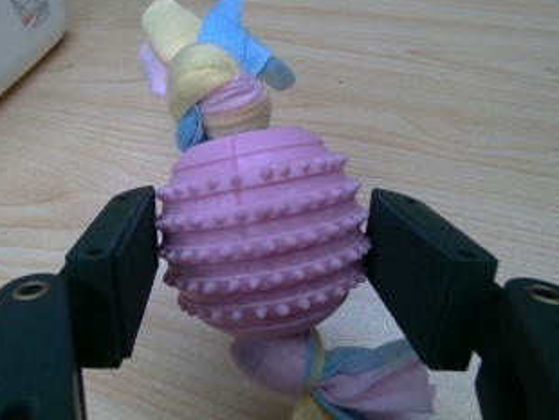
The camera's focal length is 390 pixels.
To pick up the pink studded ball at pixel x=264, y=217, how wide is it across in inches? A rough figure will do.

2 in.

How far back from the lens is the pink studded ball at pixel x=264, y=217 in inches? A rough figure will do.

3 in.

